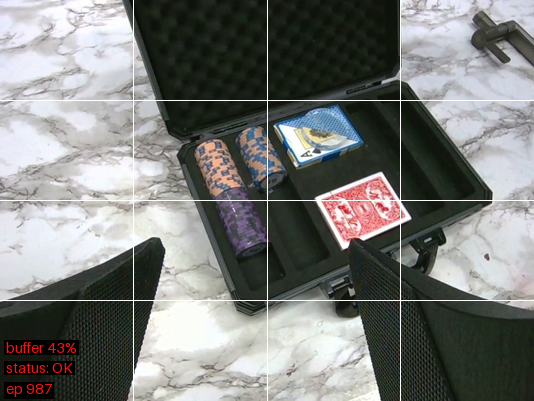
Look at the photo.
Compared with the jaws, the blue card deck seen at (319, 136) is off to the right.
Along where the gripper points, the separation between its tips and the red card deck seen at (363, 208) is 0.15 m.
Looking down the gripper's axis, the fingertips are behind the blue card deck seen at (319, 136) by 0.23 m.
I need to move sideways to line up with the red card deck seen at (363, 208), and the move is 0.11 m to the right.
